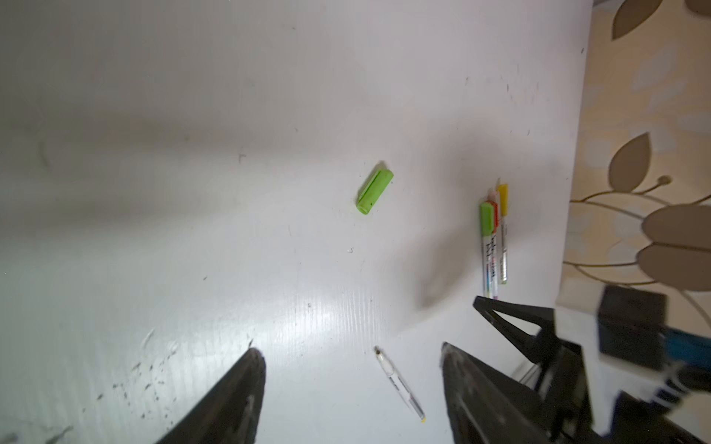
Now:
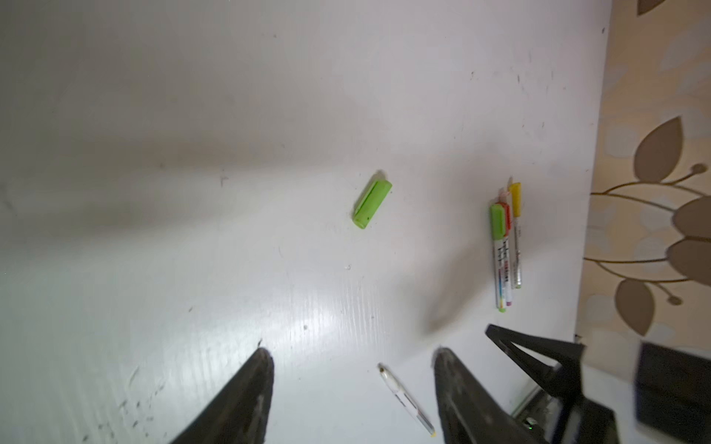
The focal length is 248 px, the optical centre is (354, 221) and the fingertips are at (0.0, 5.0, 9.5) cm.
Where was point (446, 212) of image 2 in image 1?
[441, 205]
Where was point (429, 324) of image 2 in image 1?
[421, 303]
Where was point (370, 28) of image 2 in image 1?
[377, 27]
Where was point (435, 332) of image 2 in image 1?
[426, 309]
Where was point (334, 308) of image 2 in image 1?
[336, 289]
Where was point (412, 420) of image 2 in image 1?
[404, 404]
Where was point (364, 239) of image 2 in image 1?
[366, 224]
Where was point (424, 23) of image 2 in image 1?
[425, 28]
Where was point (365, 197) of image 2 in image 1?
[369, 185]
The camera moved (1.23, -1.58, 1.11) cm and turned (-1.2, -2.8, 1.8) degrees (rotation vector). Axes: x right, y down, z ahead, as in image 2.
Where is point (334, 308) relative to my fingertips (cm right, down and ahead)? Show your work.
Same point in image 1: (336, 289)
Lens distortion: small
Corrected for the turn = (336, 289) rotated by (1.2, 2.8, -1.8) degrees = (350, 284)
Shift in y = 284 − 308 = -24 px
Pixels from centre = 284 − 221 = 63 px
Depth = (focal length × move down − pixels from centre × move ahead) ÷ shift = (248 × (-1.58) − 63 × 1.11) ÷ (-24) = (-391.84 − 69.93) ÷ (-24) = -461.77 ÷ (-24) = 19.2 cm
Right of the camera ≈ -1.5 cm
Down from the camera ≈ 6.3 cm
Offset = (right, down, depth) − fingertips = (-1.5, 6.3, 19.2) − (0.0, 5.0, 9.5) = (-1.5, 1.3, 9.7) cm
Between the fingers? no
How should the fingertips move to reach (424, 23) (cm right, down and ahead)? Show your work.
Same point in image 1: (425, 28)
Lens distortion: small
Corrected for the turn = (425, 28) rotated by (1.2, 2.8, -1.8) degrees = (433, 14)
Shift in x = 433 − 424 = 9 px, too small to triangulate
Depth by eye ≈ 21.0 cm
Right of the camera ≈ 5.9 cm
Down from the camera ≈ -15.7 cm
Offset = (right, down, depth) − fingertips = (5.9, -15.7, 21.0) − (0.0, 5.0, 9.5) = (5.9, -20.7, 11.5) cm
Between the fingers? no
